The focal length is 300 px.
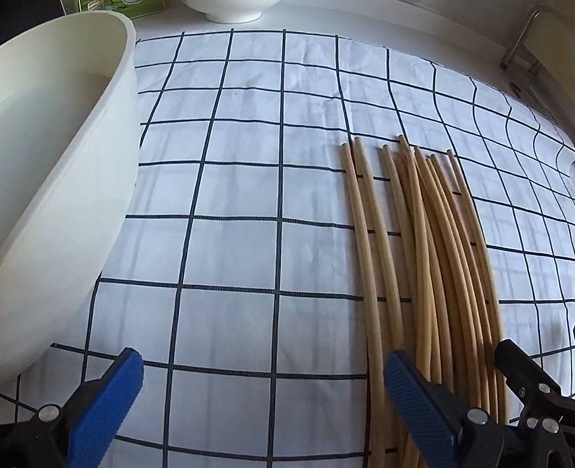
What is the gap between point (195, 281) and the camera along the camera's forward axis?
138 millimetres

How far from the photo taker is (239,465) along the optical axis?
0.10 metres

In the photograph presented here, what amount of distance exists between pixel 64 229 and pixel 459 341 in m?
0.18

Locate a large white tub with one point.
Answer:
(0, 212)

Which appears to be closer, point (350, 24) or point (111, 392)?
point (111, 392)

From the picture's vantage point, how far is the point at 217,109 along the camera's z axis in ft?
0.64

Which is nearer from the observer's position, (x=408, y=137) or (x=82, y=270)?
(x=82, y=270)

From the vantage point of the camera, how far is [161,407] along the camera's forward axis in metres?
0.11

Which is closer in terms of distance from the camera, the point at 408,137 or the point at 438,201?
the point at 438,201

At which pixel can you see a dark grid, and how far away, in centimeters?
[244,242], 15.0 centimeters

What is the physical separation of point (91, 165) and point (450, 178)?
0.705 feet

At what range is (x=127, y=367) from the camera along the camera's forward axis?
0.284 ft

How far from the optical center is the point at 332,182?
0.573 feet

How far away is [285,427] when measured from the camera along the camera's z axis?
0.364 feet

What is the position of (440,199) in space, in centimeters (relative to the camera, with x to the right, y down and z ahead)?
(9.5, -2.3, 16.9)

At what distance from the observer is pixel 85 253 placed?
10.1 cm

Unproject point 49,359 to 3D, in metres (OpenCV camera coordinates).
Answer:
(-0.122, 0.061, 0.108)

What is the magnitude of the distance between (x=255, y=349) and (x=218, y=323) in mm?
21

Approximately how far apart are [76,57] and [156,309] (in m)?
0.21
